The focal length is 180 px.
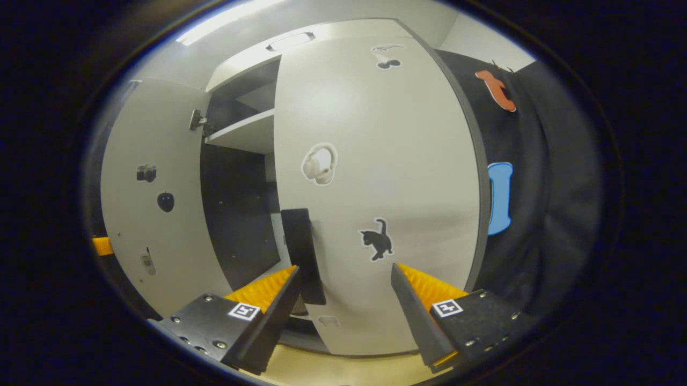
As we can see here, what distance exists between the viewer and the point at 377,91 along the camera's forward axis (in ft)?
0.584

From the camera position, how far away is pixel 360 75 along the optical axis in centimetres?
18.0

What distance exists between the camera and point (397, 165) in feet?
0.589

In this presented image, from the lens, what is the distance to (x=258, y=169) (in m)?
0.517

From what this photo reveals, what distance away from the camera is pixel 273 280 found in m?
0.114

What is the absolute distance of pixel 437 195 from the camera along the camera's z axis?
0.568ft

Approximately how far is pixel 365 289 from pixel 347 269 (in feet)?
0.135

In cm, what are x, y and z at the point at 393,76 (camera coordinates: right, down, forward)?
(6.7, -18.2, 17.2)

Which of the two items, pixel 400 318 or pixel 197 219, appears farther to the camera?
pixel 197 219

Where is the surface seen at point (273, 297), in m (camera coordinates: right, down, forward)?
(-0.047, 0.076, 0.090)

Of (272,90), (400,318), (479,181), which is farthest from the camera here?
(272,90)

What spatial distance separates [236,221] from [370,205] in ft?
1.291

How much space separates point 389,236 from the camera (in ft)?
0.608

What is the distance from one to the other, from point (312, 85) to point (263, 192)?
44.0cm

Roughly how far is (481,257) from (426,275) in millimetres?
132

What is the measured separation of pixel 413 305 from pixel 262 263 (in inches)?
20.57

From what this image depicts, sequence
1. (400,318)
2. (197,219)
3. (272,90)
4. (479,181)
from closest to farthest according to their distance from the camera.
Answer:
(479,181)
(400,318)
(197,219)
(272,90)

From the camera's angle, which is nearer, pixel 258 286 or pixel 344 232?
pixel 258 286

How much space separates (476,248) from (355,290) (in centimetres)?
17.2

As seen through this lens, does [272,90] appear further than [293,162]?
Yes

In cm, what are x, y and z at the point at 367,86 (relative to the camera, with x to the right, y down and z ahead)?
(3.1, -16.2, 17.9)

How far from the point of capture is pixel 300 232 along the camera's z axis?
6.68 inches

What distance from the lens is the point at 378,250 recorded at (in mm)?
188
